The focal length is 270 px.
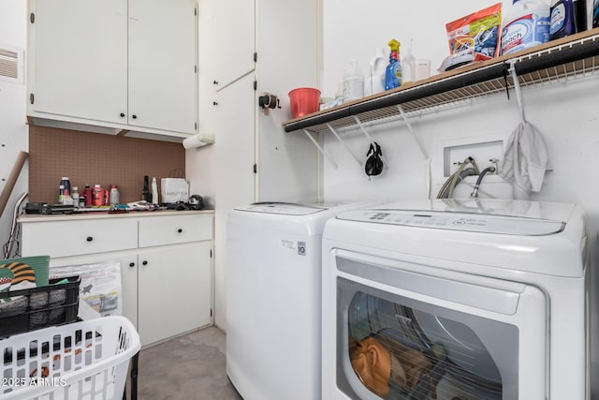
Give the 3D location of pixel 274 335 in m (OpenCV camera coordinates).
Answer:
(-0.11, 0.59, 1.19)

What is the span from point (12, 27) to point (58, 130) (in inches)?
31.9

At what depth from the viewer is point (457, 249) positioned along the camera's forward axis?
0.65 metres

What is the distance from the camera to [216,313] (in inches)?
90.2

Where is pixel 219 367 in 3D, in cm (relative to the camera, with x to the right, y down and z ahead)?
(-52, 108, 178)

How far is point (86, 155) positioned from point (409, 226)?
8.61 feet

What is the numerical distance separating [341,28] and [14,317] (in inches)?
88.5

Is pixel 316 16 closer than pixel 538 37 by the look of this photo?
No

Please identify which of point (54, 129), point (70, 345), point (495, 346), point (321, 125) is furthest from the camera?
point (54, 129)

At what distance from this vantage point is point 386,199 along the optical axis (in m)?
1.65

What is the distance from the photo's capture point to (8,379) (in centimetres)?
88

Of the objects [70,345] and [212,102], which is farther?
[212,102]

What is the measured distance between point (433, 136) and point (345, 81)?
58cm

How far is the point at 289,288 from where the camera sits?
1107 millimetres

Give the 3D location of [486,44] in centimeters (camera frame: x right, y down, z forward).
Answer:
(74, -61, 108)

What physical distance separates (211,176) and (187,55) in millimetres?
1145

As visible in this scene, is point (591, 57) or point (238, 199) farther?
point (238, 199)

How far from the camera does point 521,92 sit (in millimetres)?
1196

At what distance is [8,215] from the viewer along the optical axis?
2020mm

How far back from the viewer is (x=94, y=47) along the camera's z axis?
2033 millimetres

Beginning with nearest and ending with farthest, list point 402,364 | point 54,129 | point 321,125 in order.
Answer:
point 402,364 → point 321,125 → point 54,129

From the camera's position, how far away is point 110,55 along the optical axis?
2104mm

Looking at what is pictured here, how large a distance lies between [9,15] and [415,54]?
9.66ft
